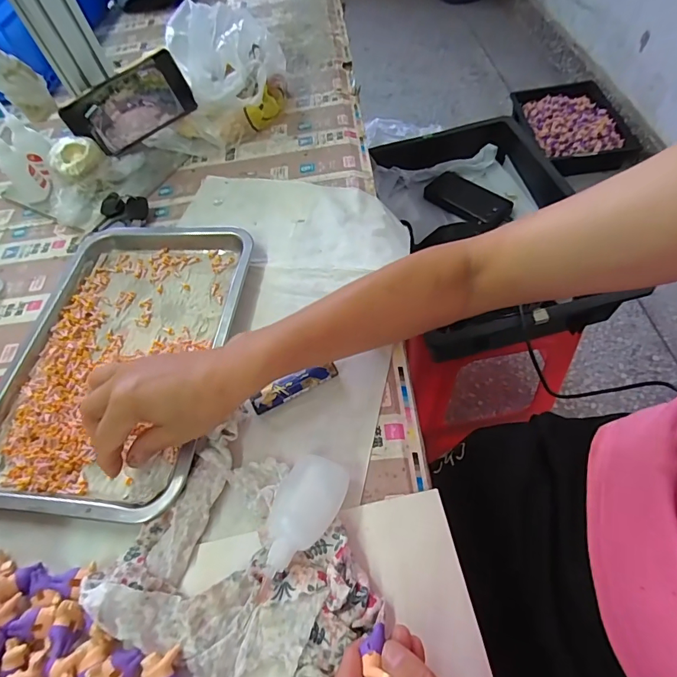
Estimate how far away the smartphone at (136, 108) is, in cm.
57.4
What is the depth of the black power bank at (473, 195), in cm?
78.9
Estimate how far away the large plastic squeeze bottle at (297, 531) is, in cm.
30.3
